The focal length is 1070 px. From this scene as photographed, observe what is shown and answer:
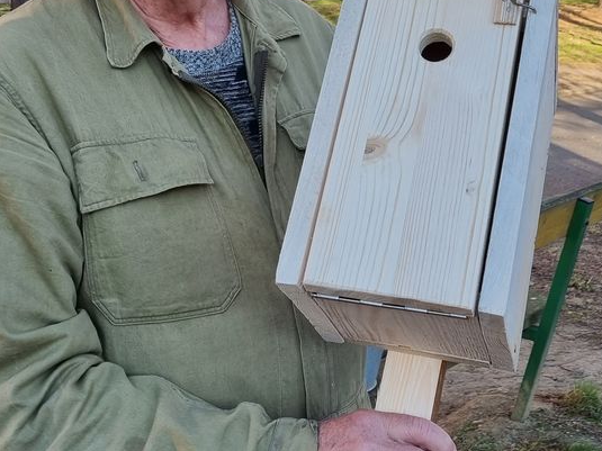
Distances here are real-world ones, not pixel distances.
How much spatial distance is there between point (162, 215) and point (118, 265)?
0.30 feet

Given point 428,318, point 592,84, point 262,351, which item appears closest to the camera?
point 428,318

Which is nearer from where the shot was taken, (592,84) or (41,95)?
(41,95)

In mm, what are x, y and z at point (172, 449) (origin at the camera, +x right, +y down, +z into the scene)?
(-159, 275, 1362)

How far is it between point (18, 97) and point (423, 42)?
1.82ft

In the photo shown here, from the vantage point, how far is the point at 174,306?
59.4 inches

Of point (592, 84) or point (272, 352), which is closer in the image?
point (272, 352)

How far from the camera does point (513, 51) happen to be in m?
1.41

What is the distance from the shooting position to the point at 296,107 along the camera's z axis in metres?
1.69

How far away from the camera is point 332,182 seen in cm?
139

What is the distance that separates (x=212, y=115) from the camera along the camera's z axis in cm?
161

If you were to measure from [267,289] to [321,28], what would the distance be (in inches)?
23.2

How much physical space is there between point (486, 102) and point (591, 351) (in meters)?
4.08

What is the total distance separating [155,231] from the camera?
149 centimetres

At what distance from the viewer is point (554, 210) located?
3.54m

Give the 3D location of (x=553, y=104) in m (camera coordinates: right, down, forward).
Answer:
(0.37, -0.18, 1.58)

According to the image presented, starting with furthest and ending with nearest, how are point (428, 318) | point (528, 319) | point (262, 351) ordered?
point (528, 319)
point (262, 351)
point (428, 318)

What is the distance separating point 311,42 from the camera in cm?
187

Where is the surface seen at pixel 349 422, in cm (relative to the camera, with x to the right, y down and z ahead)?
(6, 24, 137)

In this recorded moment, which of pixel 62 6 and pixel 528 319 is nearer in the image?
pixel 62 6

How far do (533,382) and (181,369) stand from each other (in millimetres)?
2574

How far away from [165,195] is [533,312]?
129 inches

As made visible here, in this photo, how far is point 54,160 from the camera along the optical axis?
143cm
